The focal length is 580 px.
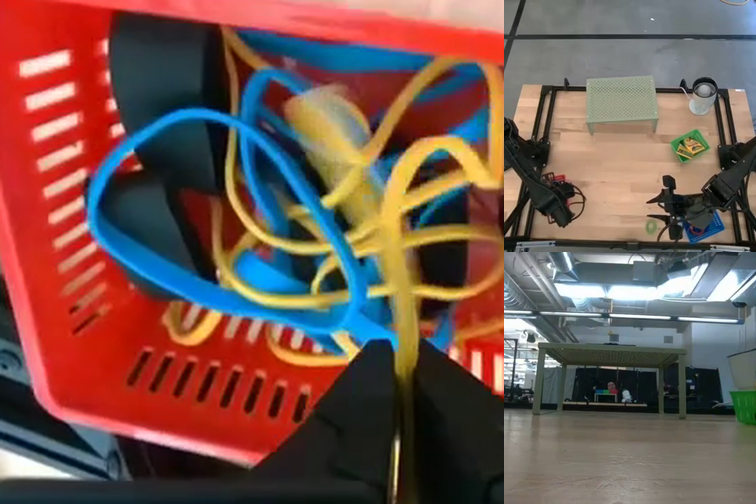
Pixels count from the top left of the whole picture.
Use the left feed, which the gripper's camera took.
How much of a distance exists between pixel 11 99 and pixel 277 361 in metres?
0.097

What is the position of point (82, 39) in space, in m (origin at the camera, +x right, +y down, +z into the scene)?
(-0.038, -0.048, 0.140)

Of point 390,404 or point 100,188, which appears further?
point 100,188

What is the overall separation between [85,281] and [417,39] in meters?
0.111

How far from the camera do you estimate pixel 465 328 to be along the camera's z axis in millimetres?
168

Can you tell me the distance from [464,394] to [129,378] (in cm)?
11.7

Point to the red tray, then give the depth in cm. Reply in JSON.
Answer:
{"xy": [30, 222], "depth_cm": 14.1}

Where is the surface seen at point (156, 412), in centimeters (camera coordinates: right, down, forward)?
(-2.6, 4.4, 16.3)

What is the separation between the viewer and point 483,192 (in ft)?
0.484

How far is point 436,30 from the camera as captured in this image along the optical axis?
8.6 cm

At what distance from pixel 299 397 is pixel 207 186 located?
0.065 m

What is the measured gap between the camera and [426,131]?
146 mm

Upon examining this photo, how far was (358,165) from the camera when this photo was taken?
12.9 cm

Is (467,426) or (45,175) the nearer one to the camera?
(467,426)

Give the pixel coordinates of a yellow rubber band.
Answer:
(392, 231)

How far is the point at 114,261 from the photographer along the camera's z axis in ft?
0.566

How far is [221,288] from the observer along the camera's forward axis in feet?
0.501

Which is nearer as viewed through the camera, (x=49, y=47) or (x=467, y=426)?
(x=467, y=426)

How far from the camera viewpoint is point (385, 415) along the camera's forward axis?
0.236ft
